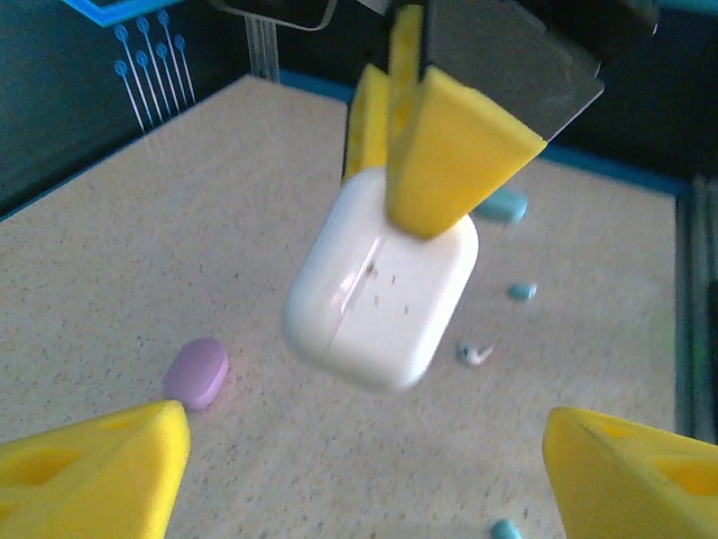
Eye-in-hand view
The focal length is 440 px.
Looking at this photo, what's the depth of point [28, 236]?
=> 479 millimeters
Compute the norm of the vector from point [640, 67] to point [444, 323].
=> 619 millimeters
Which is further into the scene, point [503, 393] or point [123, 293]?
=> Point [123, 293]
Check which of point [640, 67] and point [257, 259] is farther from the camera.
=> Point [640, 67]
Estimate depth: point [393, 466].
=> 327 millimeters
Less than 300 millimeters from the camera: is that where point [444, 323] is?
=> Yes
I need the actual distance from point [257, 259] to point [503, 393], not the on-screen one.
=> 276 millimeters
